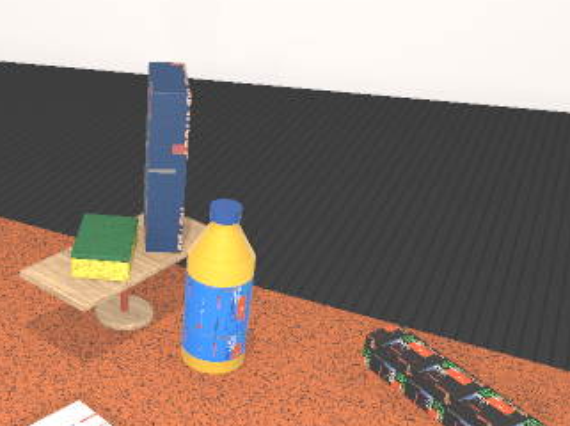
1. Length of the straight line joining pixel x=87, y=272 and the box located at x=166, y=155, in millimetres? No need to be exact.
140
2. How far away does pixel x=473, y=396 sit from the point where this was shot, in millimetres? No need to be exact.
837
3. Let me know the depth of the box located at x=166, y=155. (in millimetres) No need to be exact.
875
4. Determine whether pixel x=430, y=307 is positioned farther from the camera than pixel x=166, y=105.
yes
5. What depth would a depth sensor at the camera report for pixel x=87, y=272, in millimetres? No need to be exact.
853
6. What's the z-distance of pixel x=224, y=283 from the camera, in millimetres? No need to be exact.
832
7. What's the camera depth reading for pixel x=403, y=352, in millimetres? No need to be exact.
890
